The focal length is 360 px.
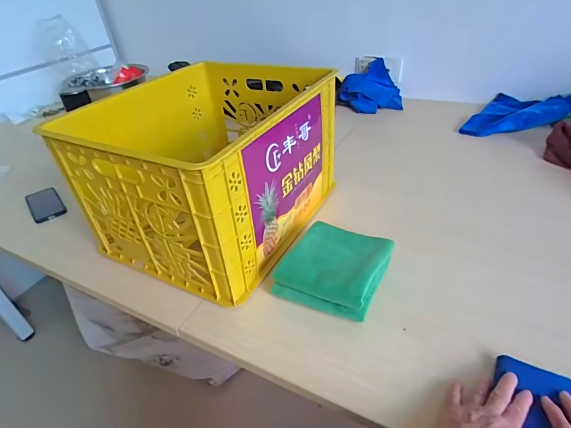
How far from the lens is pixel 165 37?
248.1 cm

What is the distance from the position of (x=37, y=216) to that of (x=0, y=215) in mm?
1039

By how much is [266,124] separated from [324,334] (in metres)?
0.35

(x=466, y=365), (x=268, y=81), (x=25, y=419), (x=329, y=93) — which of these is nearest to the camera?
(x=466, y=365)

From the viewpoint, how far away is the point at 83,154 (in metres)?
0.61

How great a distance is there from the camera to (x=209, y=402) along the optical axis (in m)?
1.44

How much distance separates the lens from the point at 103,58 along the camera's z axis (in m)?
2.25

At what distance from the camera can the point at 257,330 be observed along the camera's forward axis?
59.6 centimetres

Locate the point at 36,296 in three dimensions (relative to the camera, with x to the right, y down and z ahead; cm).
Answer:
(-128.6, 42.8, 186.5)

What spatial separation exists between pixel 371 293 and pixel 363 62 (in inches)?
50.39

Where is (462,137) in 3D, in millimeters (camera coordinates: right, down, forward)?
(593, -257, 1211)

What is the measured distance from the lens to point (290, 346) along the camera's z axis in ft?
1.87

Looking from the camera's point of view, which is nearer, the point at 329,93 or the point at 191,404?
the point at 329,93

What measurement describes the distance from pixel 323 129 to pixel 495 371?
22.32 inches

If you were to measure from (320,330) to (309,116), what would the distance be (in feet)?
1.35

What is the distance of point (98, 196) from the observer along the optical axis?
668 mm

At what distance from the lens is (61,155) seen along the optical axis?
651mm

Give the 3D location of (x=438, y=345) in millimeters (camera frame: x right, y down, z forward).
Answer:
(234, 202, 552)

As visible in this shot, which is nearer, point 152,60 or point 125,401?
point 125,401

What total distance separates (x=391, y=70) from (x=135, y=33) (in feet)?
5.91

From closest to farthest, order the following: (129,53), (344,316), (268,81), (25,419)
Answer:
(344,316) → (268,81) → (25,419) → (129,53)

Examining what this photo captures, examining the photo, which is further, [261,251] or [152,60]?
[152,60]

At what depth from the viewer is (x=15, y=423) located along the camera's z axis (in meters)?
1.78
